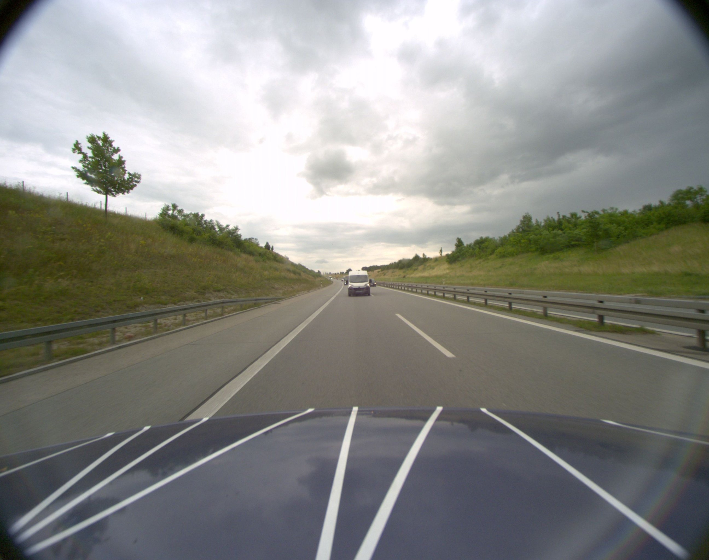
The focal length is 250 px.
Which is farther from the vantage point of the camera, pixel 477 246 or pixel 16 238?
pixel 477 246

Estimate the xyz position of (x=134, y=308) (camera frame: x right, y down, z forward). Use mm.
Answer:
(-9278, 1060, 10423)

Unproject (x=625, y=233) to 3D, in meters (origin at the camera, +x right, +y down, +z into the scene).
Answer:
(30.73, -5.58, 28.41)

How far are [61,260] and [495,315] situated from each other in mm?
18062

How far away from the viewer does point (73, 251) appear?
11519 millimetres

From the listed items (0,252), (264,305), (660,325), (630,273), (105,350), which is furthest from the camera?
(630,273)

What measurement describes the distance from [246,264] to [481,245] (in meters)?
67.7

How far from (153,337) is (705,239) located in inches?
1586

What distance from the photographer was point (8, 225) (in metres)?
10.7

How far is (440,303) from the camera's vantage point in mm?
15549

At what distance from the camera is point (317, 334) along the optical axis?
25.5 ft

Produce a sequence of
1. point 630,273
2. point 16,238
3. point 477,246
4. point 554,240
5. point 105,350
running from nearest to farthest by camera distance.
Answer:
point 105,350
point 16,238
point 630,273
point 554,240
point 477,246

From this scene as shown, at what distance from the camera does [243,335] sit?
8.01m

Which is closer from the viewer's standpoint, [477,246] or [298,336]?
[298,336]

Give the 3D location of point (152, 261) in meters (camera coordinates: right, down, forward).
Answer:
(-13.05, -1.36, 15.98)

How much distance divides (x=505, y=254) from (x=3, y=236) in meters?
62.8

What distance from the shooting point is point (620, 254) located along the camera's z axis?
88.9 feet

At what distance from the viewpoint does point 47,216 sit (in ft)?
43.5

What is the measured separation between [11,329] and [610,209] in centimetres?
5864

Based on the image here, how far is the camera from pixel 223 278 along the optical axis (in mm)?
20697

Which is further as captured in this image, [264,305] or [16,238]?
[264,305]

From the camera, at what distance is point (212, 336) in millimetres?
8101

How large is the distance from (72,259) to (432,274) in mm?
71973
